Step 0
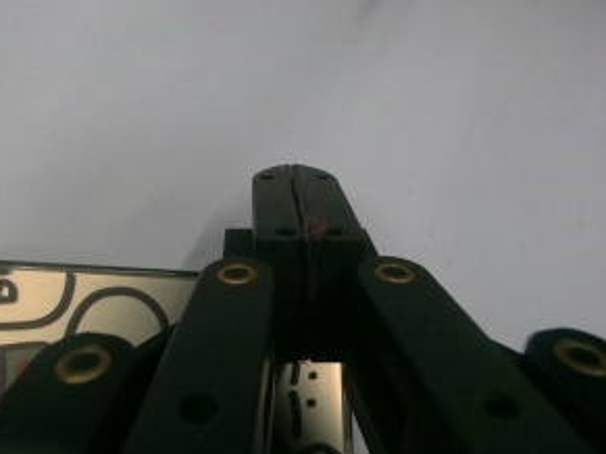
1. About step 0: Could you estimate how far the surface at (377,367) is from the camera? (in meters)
0.075 m.
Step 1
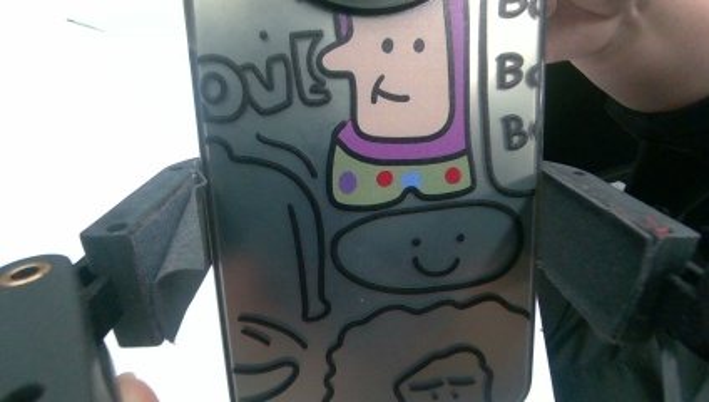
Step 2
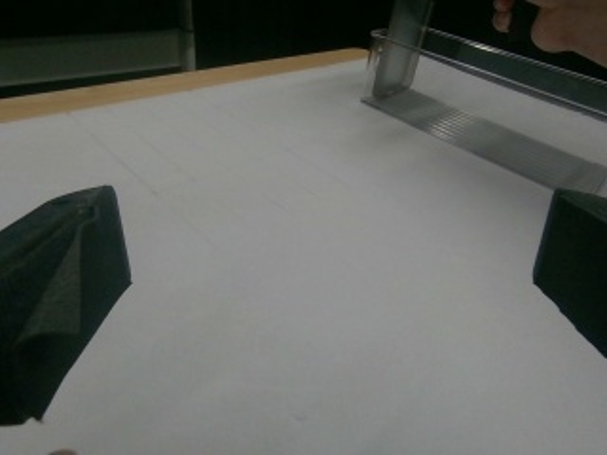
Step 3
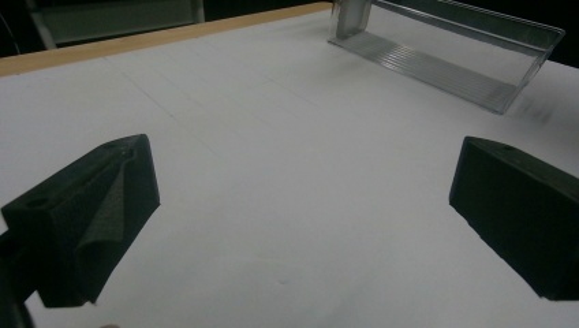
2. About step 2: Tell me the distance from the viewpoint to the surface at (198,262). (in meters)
0.237 m.
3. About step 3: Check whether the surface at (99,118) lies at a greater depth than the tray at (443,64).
No.
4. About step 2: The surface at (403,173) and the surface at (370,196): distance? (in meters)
0.053 m.
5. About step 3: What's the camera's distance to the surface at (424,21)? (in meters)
0.362 m.
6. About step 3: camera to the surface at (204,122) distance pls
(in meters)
0.267 m.
